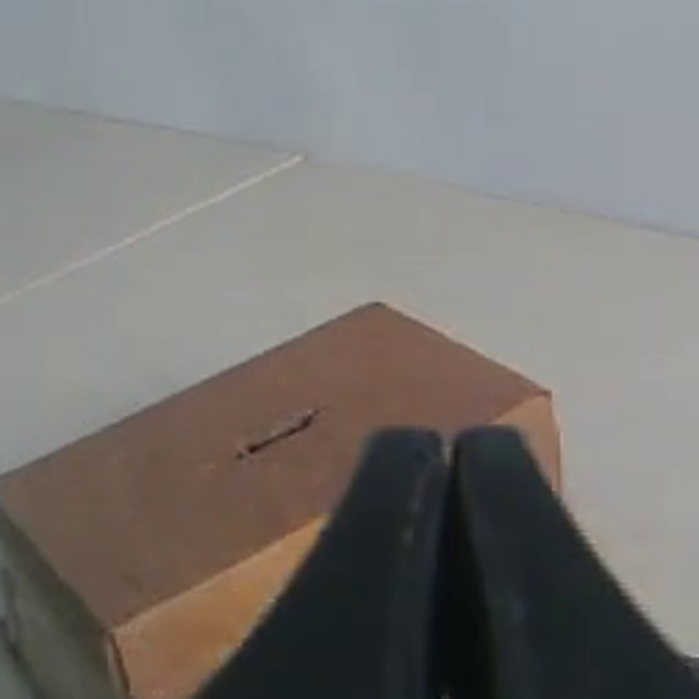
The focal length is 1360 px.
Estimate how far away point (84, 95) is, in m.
1.344
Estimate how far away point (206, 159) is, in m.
1.176
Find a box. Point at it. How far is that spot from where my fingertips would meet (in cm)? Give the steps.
Where the fingertips would meet: pixel (430, 511), depth ≈ 12.0 cm
Box: pixel (148, 542), depth ≈ 49.3 cm
Forward = object depth - fingertip depth = 49.3 - 12.0 = 37.3 cm
Right of the fingertips ≈ -10.3 cm
Down from the fingertips ≈ 10.9 cm
Straight-line distance = sqrt(forward^2 + right^2 + down^2) = sqrt(37.3^2 + (-10.3)^2 + 10.9^2) = 40.2 cm
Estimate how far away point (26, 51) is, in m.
1.385
